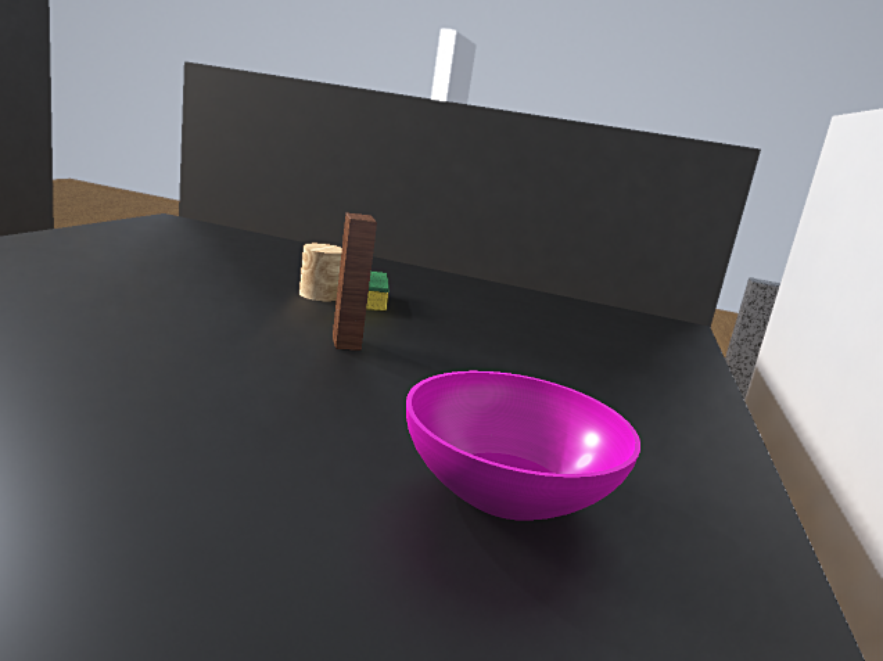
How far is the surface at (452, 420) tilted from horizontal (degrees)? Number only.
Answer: 51
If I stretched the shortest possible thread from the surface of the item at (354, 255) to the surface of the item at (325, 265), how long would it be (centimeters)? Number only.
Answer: 14
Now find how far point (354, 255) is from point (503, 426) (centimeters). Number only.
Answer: 25
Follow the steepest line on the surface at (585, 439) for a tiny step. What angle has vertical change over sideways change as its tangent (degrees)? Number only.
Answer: 56
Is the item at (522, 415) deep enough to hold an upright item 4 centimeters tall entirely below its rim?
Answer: yes
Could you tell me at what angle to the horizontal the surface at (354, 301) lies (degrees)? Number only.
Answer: 90
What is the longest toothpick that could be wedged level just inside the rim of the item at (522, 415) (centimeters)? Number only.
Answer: 15
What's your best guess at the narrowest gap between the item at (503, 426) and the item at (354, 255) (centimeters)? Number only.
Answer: 20
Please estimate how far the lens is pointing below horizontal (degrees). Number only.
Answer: 17
